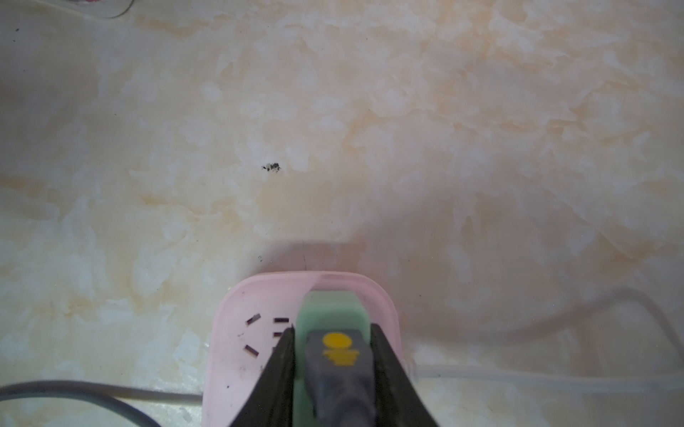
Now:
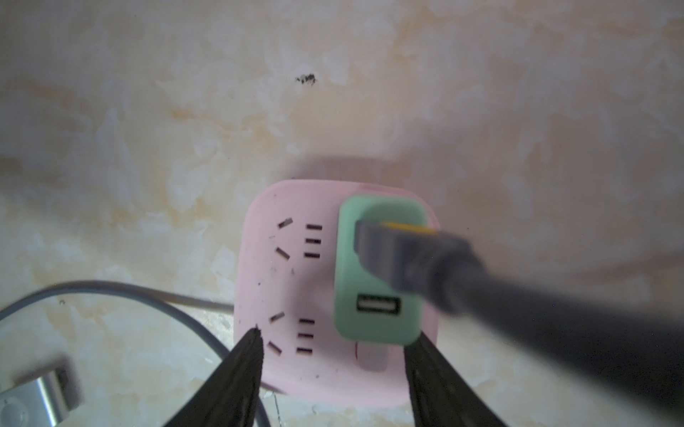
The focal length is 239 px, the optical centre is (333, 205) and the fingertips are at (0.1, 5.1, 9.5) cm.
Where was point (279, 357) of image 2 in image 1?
out of view
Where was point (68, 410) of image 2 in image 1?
out of view
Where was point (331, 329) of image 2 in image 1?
out of view
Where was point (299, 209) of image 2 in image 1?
[267, 303]
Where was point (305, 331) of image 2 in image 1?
out of view
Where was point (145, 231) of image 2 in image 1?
[105, 320]
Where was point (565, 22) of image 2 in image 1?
[476, 122]
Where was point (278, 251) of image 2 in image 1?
[247, 349]
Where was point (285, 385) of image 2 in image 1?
out of view
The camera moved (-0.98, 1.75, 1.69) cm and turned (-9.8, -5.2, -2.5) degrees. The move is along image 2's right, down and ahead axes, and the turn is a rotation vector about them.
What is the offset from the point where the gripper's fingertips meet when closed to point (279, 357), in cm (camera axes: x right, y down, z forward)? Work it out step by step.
Same point in image 1: out of view, so can't triangulate
Estimated depth: about 11.2 cm
Right of the camera: about -2.5 cm
Down from the camera: about 6.6 cm
Offset = (right, down, depth) - fingertips = (-2.5, 6.6, 11.2) - (0.1, 5.1, 9.5) = (-2.6, 1.5, 1.7) cm
Between the fingers? no
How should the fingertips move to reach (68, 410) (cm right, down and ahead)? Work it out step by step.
Same point in image 1: out of view, so can't triangulate
Estimated depth: about 14.9 cm
Right of the camera: about -16.5 cm
Down from the camera: about 12.0 cm
Offset = (right, down, depth) - fingertips = (-16.5, 12.0, 14.9) - (0.1, 5.1, 9.5) = (-16.6, 6.9, 5.4) cm
Between the fingers? no
